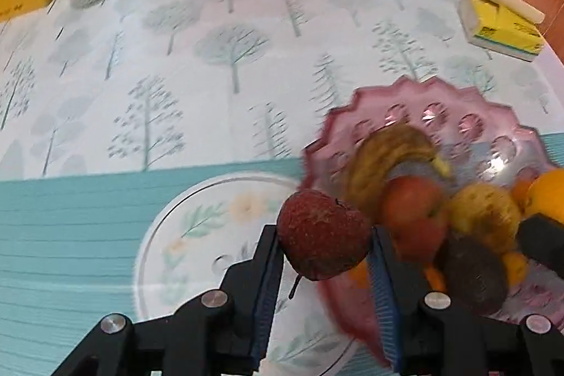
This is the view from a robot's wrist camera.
**Suppose the photo is turned upside down. Does the dark red apple end up nearer the bottom than the browned banana?**
no

**If this were one lens of a stereo pair, which would show the smaller disparity between left and right images: the yellowish spotted fruit at column 485, row 212 or the dark red apple?**
the yellowish spotted fruit

**Which way, right or left in the camera view, would the dark avocado-like fruit at column 474, row 273 need to slide to close the horizontal gap with the dark red apple?**
left

**If a loop walks image rows from top to bottom, which of the browned banana or the dark red apple does it hit last?**
the dark red apple

**If the photo were rotated 180 degrees, would the dark red apple be to the right or left of the dark avocado-like fruit at column 474, row 273?**
right

**From the point of view of a person staring straight into this camera, is the browned banana toward their left or right?**
left

